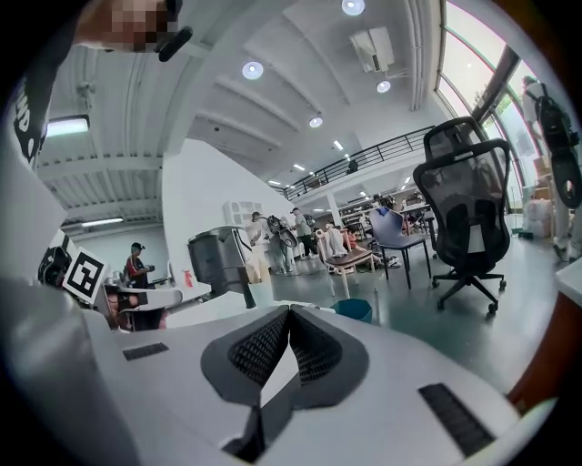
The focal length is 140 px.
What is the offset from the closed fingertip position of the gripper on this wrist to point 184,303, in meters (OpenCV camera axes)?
(-0.892, 0.522, 0.789)

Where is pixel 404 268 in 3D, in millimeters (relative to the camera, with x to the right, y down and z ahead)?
(1459, 435, 1463)

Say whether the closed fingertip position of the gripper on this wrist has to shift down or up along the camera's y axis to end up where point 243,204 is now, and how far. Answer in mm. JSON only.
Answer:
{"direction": "up", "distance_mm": 751}

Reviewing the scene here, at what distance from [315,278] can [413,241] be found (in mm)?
1519

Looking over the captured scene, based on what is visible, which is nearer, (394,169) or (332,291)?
(332,291)

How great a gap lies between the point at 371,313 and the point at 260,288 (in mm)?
528

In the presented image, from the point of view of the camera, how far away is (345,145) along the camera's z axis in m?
5.65

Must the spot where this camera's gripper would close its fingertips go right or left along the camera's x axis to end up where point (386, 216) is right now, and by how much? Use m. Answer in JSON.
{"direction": "right", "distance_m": 1.146}

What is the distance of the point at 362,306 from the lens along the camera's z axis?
66.1 cm

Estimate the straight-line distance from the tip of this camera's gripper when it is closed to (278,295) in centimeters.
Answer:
186.4

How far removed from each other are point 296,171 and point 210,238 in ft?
21.73

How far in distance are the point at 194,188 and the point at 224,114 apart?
4.06 m

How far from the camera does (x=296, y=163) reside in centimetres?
664.2

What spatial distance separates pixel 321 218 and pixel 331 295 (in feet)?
17.79

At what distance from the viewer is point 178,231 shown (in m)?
1.46

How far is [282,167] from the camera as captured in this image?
267.03 inches

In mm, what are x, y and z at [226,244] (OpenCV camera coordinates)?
(-750, 113, 1488)

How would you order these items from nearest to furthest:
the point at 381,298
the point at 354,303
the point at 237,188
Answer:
the point at 354,303 < the point at 381,298 < the point at 237,188

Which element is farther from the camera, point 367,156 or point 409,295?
point 367,156

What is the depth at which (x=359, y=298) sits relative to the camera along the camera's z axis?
1190 mm

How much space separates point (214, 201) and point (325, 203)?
4.98 m

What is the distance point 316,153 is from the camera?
6.17 m

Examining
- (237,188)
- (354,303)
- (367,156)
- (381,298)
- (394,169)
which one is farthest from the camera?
(367,156)

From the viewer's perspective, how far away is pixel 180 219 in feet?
4.95

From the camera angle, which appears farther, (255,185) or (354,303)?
(255,185)

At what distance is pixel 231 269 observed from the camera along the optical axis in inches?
56.71

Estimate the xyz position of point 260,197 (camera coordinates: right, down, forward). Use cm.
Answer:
(-85.2, -99.1, 358.3)
